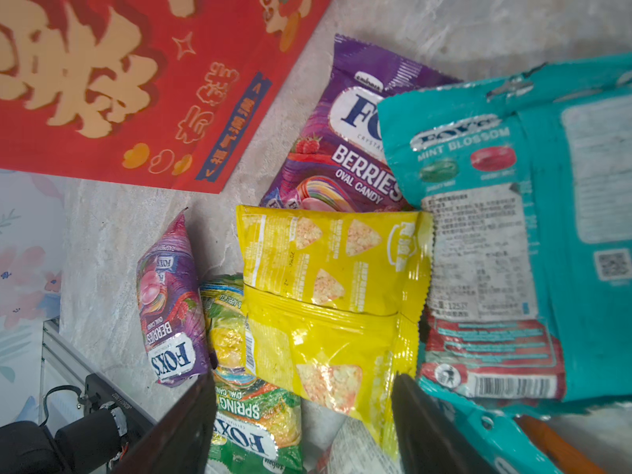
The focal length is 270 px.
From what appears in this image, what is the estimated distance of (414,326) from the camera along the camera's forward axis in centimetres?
14.5

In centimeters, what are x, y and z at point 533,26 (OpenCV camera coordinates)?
(12.2, -11.1, 15.6)

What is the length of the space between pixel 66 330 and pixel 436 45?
66.1 cm

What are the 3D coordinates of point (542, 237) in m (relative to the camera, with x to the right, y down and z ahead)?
(0.102, 0.000, 0.125)

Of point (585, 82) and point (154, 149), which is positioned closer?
point (585, 82)

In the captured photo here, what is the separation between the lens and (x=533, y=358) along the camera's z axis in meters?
0.127

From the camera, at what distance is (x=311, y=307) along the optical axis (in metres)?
0.158

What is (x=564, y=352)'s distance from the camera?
0.408 feet

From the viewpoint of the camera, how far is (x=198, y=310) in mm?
246

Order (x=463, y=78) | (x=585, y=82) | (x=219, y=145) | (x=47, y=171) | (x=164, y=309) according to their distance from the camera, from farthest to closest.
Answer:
1. (x=164, y=309)
2. (x=219, y=145)
3. (x=463, y=78)
4. (x=47, y=171)
5. (x=585, y=82)

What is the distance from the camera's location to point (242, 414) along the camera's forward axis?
0.735ft

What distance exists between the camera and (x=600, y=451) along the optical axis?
0.148 m

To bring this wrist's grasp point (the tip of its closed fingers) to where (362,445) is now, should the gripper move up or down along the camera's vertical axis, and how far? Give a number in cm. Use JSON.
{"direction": "down", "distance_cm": 7.7}

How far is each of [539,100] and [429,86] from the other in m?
0.060

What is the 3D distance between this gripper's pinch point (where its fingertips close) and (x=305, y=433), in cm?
17.4

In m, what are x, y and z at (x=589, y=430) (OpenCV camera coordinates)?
(0.147, 0.097, 0.150)

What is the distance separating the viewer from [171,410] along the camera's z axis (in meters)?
0.068

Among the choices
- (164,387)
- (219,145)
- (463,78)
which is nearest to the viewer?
(463,78)

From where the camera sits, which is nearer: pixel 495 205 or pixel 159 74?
pixel 495 205

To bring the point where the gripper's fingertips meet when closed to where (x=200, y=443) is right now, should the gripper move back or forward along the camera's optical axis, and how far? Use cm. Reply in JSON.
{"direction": "back", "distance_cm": 3.1}

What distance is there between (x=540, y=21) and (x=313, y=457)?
0.323 m

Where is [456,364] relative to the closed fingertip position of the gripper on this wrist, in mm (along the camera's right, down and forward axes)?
(77, 11, 46)

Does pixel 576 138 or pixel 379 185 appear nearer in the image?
pixel 576 138

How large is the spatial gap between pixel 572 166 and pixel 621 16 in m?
0.086

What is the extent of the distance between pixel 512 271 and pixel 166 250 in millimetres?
275

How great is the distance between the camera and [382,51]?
0.584ft
